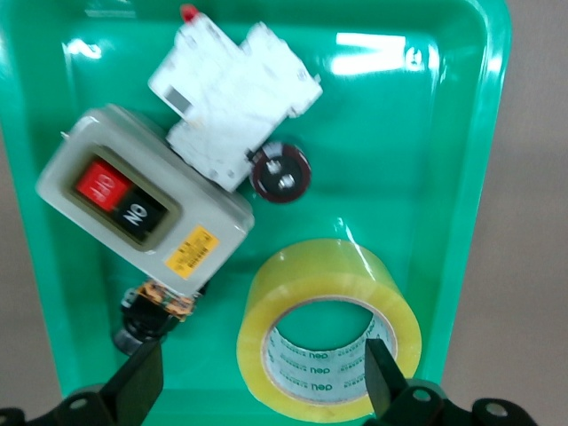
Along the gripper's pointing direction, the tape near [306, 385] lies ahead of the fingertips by 2.5 in.
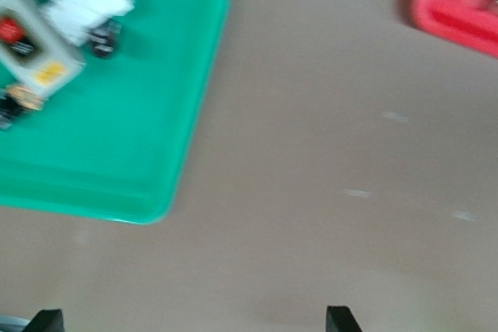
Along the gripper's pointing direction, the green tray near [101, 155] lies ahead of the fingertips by 15.7 in.
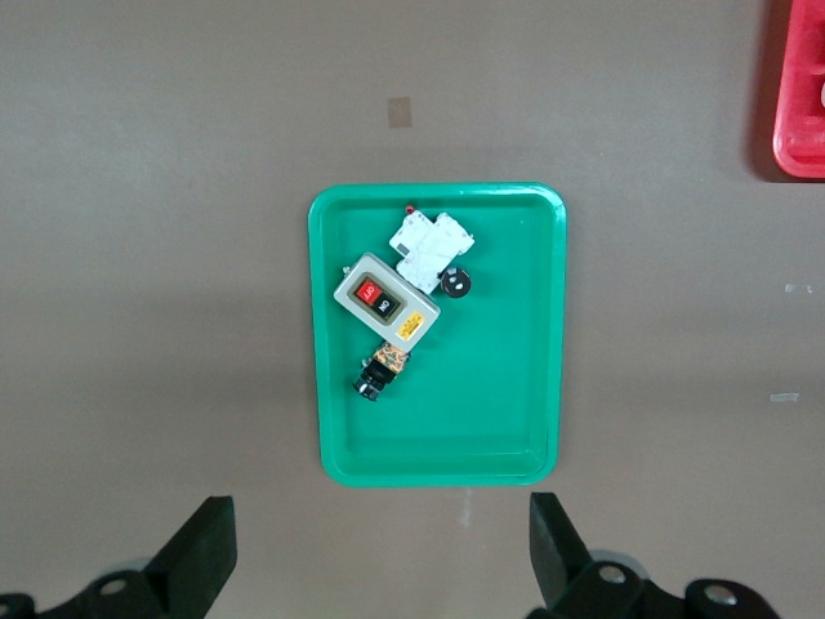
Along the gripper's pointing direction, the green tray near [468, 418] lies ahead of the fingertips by 16.1 in.
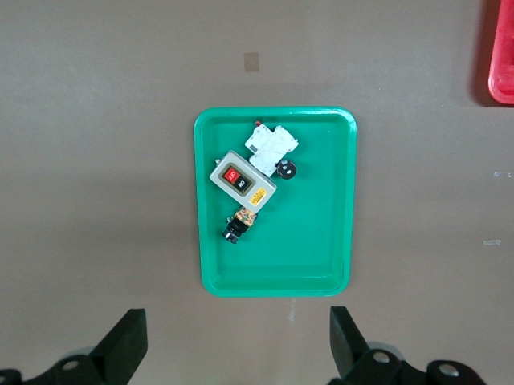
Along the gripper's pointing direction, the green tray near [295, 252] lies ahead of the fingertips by 16.0 in.
